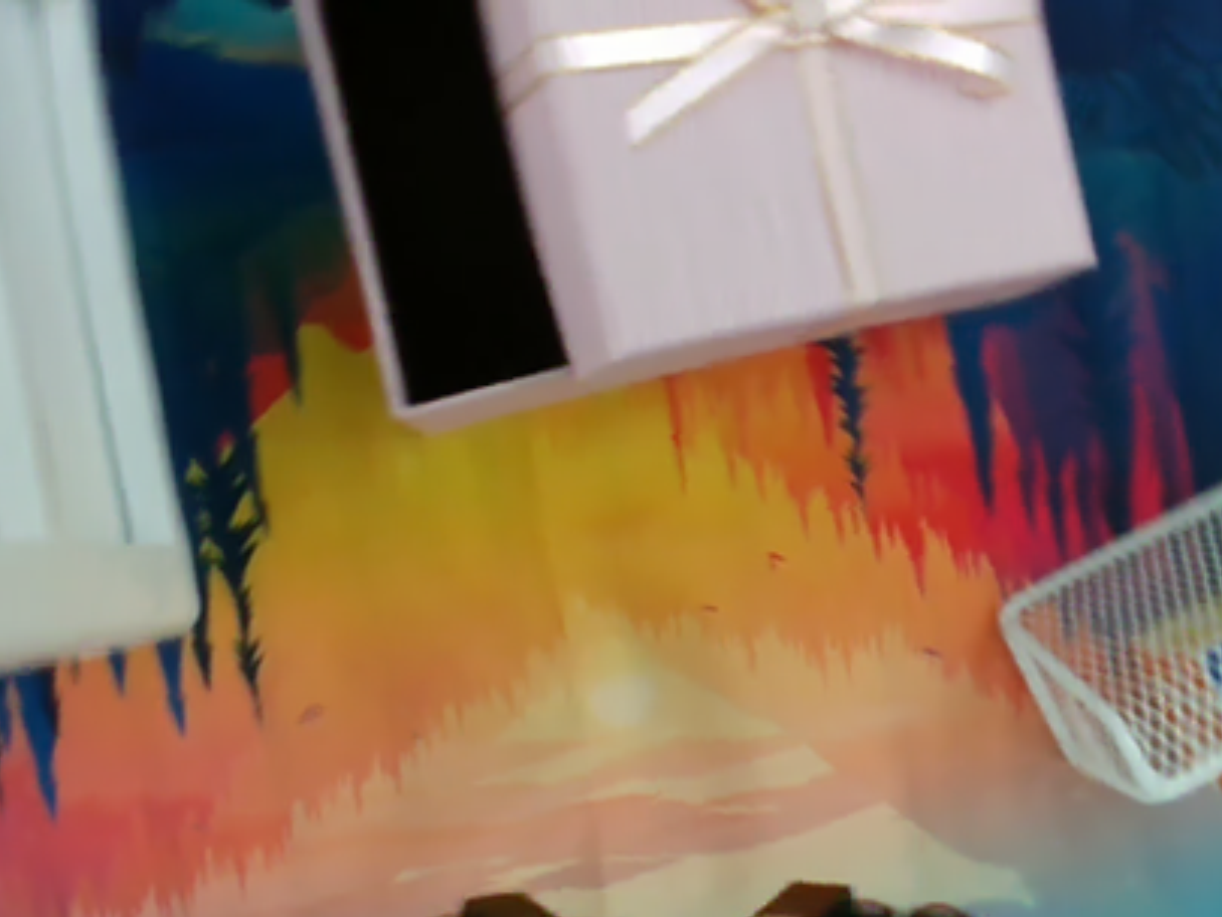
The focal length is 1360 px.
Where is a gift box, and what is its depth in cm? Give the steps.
Position in the image: (674, 185)
Edge pixels: (349, 220), (1049, 60)
Size in the image = sqrt((1049 - 349)^2 + (220 - 60)^2) = 718 px
Real size ≈ 20.2 cm
Distance = focal length * real size / size in the image = 1360 * 20.2 / 718 = 38.3 cm
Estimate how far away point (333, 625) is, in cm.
44.0
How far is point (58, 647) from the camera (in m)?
0.34
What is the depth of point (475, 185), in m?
0.38
